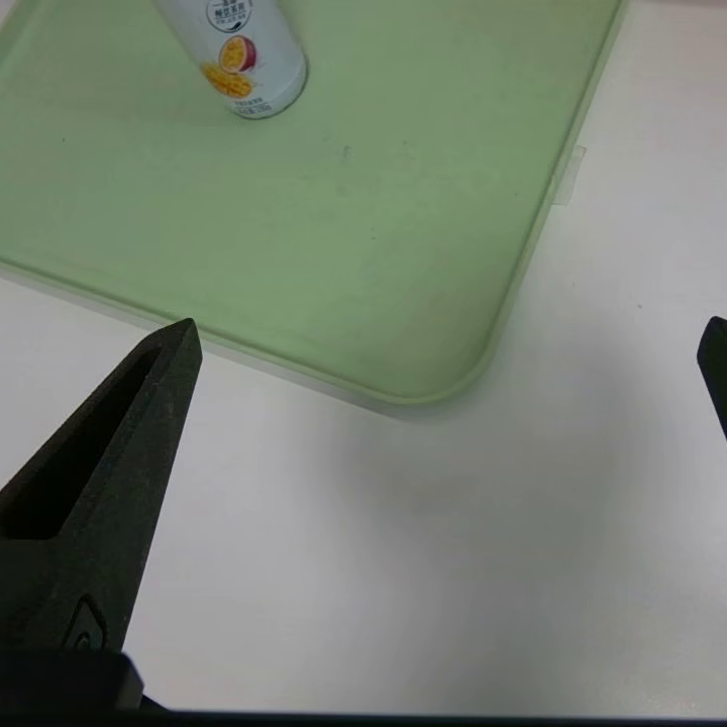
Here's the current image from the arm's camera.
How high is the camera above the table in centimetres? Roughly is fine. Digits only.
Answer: 25
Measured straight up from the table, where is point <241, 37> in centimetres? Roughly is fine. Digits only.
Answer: 5
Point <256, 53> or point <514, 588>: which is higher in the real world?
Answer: point <256, 53>
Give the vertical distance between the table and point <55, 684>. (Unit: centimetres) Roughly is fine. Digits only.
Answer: 20
